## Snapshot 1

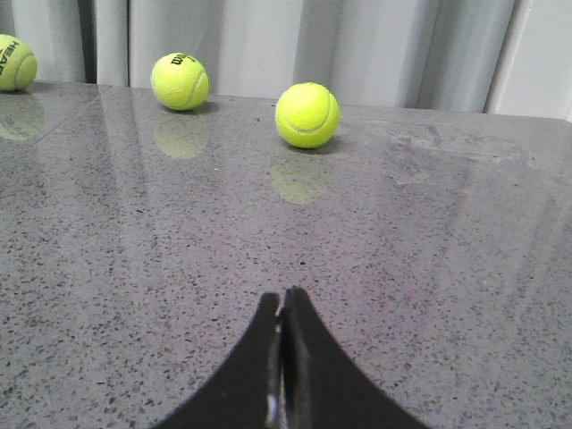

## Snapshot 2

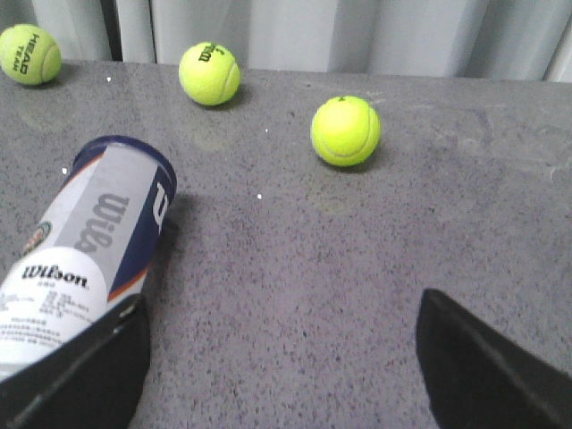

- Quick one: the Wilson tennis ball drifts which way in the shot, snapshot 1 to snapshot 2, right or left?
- Right
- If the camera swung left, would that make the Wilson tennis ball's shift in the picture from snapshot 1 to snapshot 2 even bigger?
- Yes
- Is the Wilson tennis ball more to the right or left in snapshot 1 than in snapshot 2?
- Left
